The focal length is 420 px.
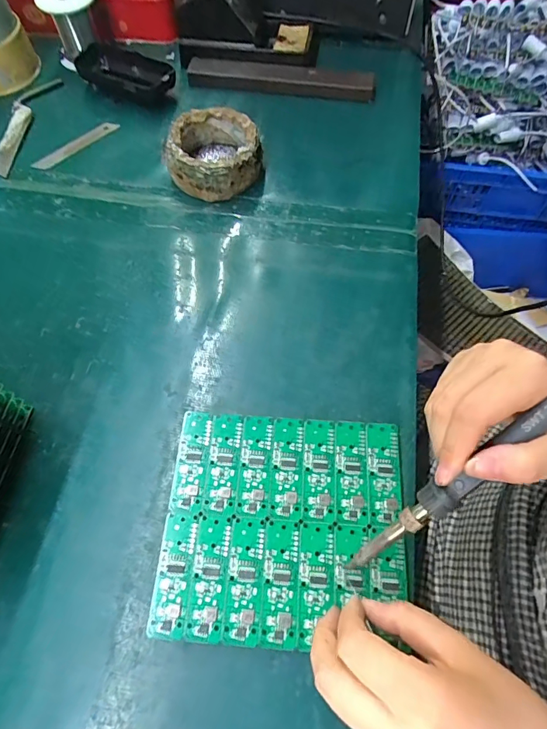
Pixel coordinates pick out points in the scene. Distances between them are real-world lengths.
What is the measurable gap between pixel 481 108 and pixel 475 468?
944 mm

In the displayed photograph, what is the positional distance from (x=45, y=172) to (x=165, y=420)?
30.4 cm

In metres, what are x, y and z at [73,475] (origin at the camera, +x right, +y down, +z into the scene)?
(-0.140, 0.078, 0.294)

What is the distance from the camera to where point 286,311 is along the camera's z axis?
35.1cm

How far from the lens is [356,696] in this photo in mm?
186

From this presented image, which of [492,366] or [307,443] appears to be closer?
[492,366]

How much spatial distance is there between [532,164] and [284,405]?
975 mm

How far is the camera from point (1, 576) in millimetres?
268

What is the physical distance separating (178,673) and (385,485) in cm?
16.7

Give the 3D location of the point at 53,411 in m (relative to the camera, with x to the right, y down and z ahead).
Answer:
(-0.165, 0.035, 0.315)

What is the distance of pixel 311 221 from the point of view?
15.47 inches

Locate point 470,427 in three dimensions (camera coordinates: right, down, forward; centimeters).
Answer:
(10.0, 3.2, 21.3)

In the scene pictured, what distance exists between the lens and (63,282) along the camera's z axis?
0.366 meters

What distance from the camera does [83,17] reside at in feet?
1.504

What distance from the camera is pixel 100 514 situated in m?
0.283

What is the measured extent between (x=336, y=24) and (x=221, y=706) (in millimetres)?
663

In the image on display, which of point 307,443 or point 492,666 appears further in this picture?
point 307,443

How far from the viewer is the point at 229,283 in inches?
14.41

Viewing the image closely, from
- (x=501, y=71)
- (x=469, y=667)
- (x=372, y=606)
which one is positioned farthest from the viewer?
(x=501, y=71)

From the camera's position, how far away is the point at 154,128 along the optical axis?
44.7 cm

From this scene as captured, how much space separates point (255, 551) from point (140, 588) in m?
0.076

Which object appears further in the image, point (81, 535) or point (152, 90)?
point (152, 90)

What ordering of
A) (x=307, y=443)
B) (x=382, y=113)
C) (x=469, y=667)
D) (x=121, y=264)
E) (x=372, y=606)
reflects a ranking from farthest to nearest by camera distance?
(x=382, y=113), (x=121, y=264), (x=307, y=443), (x=372, y=606), (x=469, y=667)
